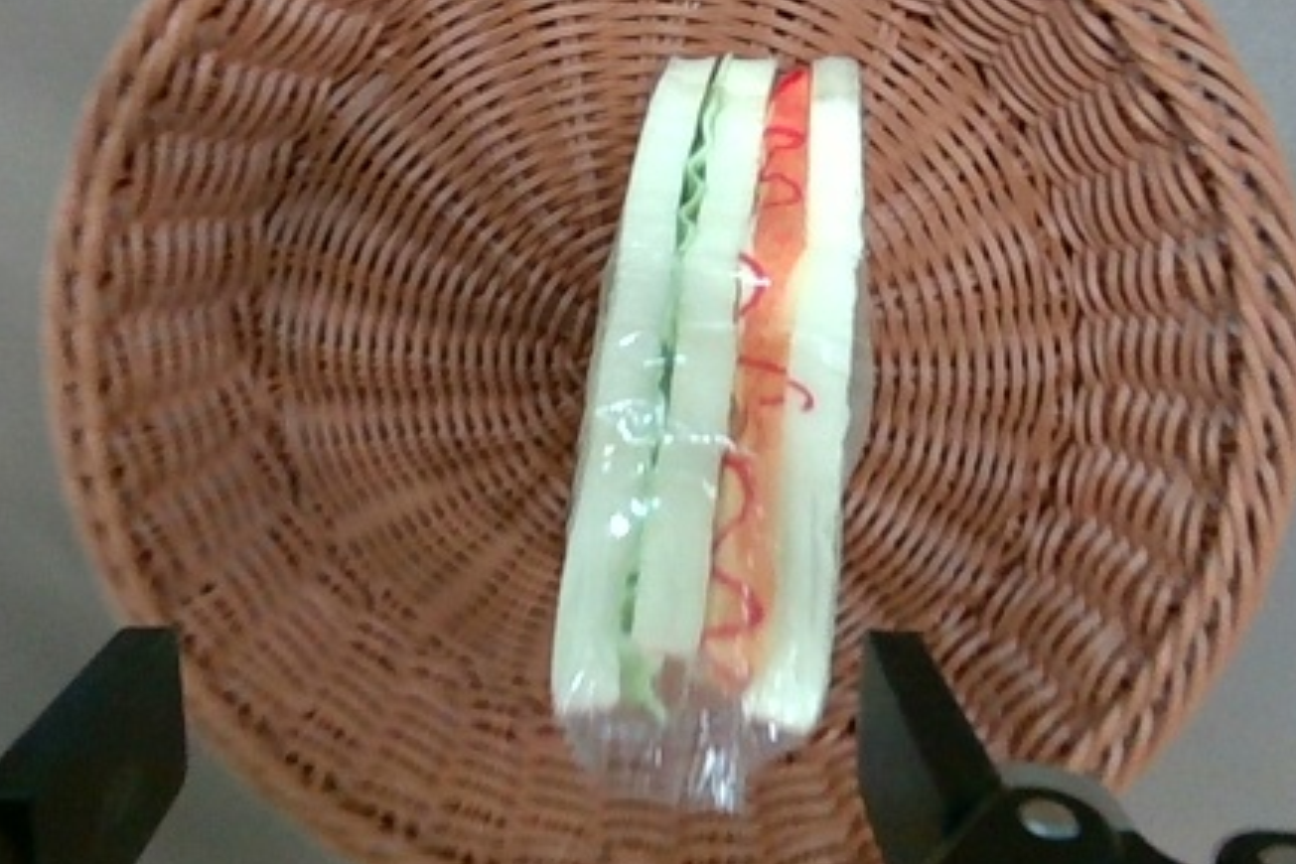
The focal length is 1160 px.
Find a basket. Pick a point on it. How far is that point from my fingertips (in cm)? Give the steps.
Where the fingertips would meet: at (530, 647), depth: about 16.3 cm
Basket: at (311, 293), depth: about 31.5 cm
Ahead = object depth - fingertip depth = 31.5 - 16.3 = 15.2 cm
Right of the fingertips: about -7.1 cm
Down from the fingertips: about -4.8 cm
Straight-line distance = sqrt(ahead^2 + right^2 + down^2) = sqrt(15.2^2 + (-7.1)^2 + (-4.8)^2) = 17.4 cm
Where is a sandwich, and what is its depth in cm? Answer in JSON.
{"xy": [725, 415], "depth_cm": 22.2}
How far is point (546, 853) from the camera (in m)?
0.304
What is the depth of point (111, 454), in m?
0.288
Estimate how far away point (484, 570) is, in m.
0.322
